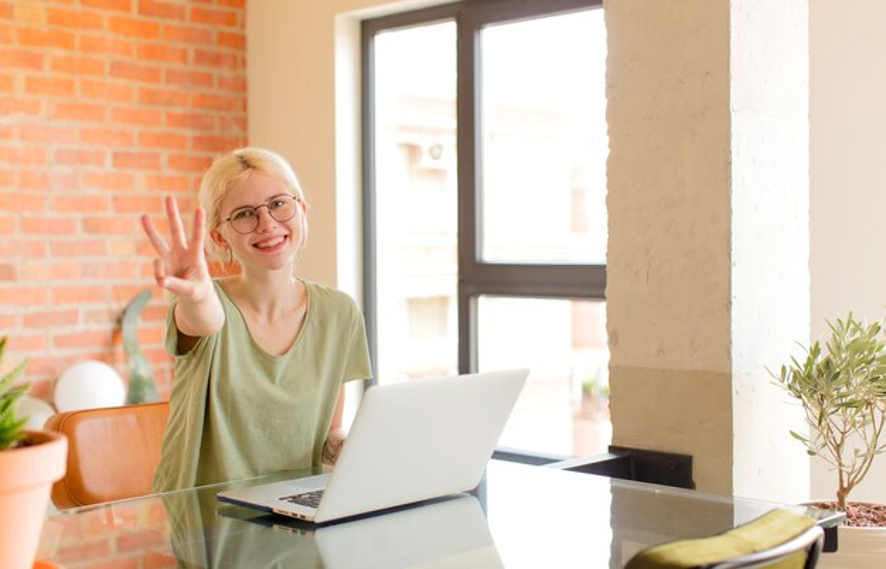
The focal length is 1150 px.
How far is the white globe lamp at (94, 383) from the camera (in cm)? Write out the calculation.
Endpoints: (52, 395), (126, 387)
Actual span ≈ 25.2 cm
Apparent span = sqrt((126 - 52)^2 + (395 - 387)^2) = 74 px
Depth = focal length * actual span / apparent span = 1150 * 25.2 / 74 = 391.6 cm
